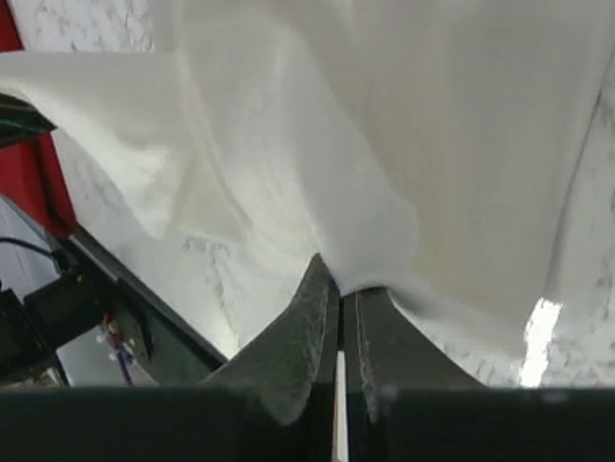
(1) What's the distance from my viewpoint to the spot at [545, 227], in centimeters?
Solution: 20.9 cm.
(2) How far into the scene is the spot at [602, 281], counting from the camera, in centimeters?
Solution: 20.5 cm.
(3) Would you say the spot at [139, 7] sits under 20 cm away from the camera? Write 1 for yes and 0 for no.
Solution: 0
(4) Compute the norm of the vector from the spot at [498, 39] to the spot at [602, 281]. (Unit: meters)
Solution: 0.086 m.
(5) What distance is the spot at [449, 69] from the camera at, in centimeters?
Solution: 20.7 cm.
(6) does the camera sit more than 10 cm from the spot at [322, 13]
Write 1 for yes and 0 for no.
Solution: 1
